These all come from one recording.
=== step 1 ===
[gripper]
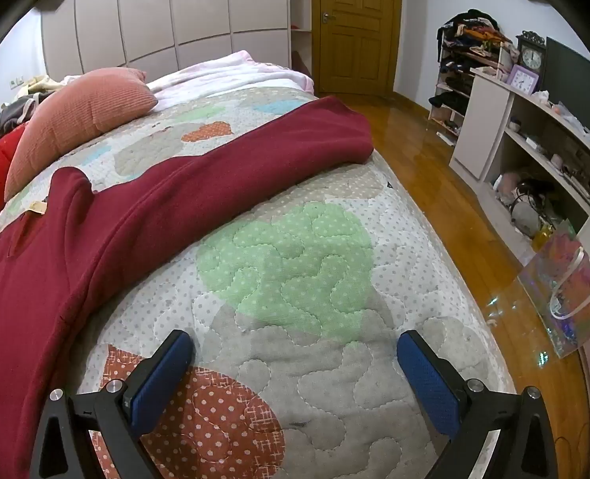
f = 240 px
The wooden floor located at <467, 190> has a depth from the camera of 115 cm.
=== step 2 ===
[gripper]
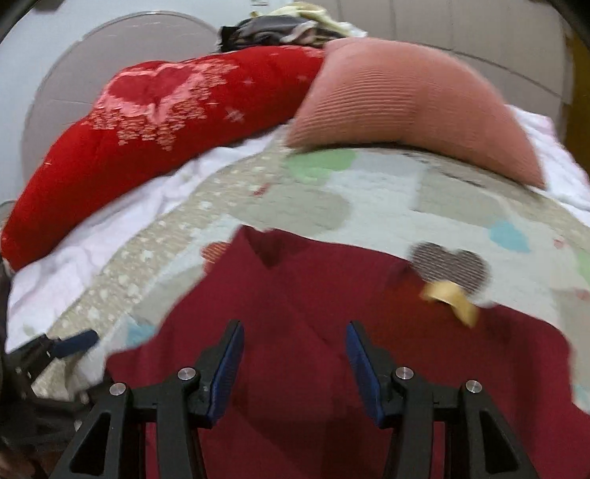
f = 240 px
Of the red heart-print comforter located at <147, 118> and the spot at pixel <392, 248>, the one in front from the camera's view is the spot at pixel <392, 248>.
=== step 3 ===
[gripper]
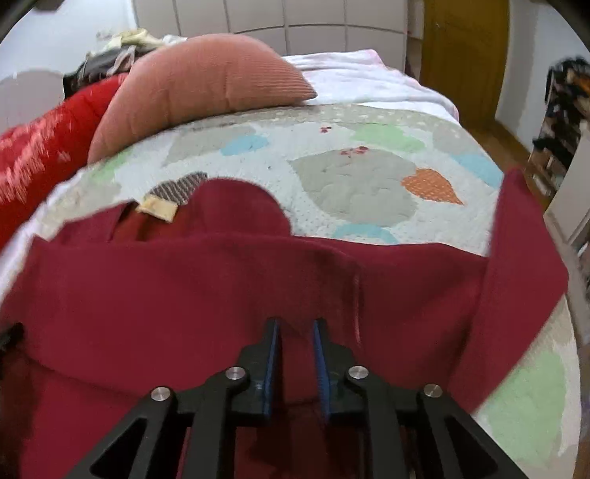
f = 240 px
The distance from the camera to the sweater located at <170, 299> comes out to 13 cm.
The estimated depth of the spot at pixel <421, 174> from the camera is 22 cm.
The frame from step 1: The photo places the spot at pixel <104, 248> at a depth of 11 cm.
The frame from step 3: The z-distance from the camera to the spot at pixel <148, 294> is 13 cm.
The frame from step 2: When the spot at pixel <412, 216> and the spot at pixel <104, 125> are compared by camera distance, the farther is the spot at pixel <104, 125>.
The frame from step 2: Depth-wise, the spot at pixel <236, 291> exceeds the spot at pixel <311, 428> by 7 cm.
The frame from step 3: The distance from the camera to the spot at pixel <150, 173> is 27 cm.
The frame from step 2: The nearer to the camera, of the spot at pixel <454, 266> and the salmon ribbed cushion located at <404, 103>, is the spot at pixel <454, 266>.
